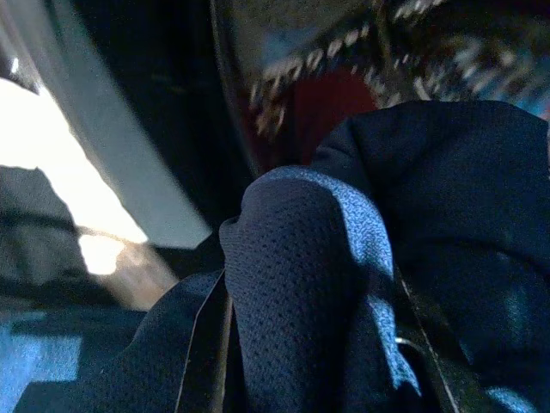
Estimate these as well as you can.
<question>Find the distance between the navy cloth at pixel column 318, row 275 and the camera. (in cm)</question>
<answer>Approx. 6.7 cm.</answer>
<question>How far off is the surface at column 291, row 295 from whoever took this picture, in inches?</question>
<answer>Approx. 2.6 in.</answer>
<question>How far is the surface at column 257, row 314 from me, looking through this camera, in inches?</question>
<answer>Approx. 2.7 in.</answer>
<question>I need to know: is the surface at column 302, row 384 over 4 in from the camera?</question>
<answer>No.</answer>
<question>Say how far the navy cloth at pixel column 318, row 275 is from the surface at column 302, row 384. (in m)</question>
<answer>Approx. 0.020 m.</answer>
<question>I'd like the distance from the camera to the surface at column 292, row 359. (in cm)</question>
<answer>Approx. 6.2 cm.</answer>
